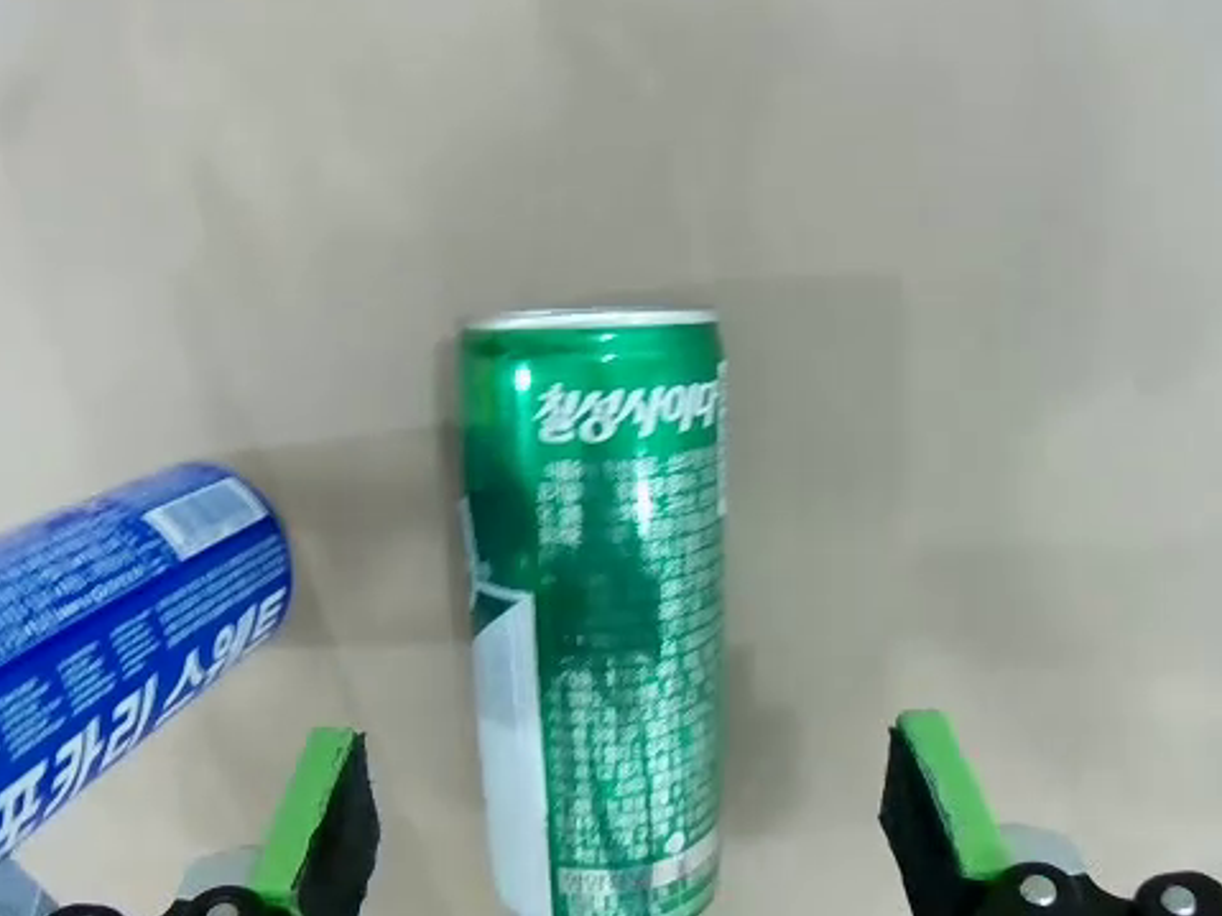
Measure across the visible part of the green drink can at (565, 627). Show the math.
Real size ≈ 4.8 cm
Edge pixels: (472, 629), (719, 625)
Size in the image = √((719 - 472)² + (629 - 625)²) = 247 px
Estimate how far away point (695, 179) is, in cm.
19.1
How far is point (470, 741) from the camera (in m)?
0.227
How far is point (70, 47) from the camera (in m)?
0.201
